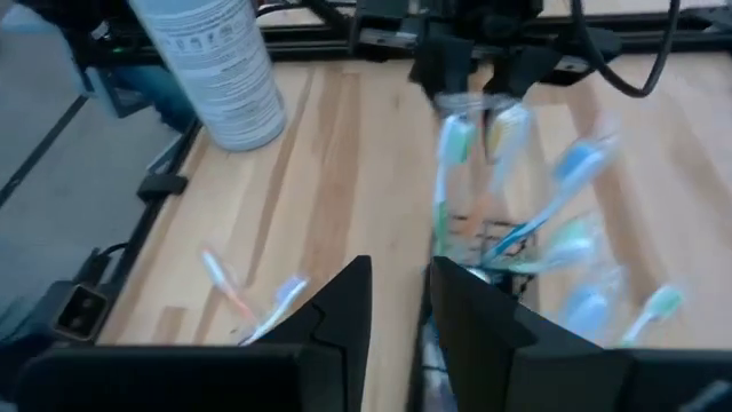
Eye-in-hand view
Euclidean distance to the white labelled bottle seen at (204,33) from fingertips (inches): 13.9
the toothbrush seen at (661,304) distance (gripper tips) (inches): 13.1
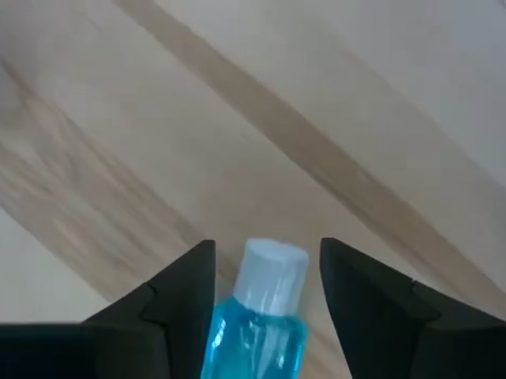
Euclidean distance to the translucent blue bottle from fingertips (inches): 1.4
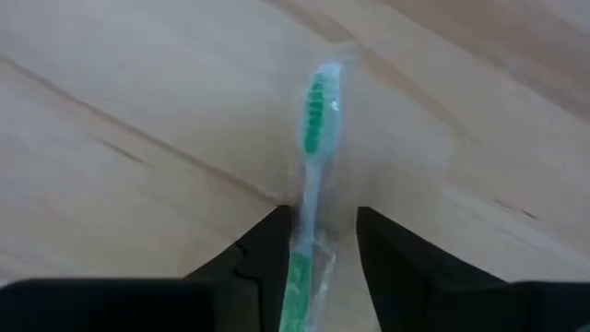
Euclidean distance to the toothbrush from fingertips (inches): 1.2
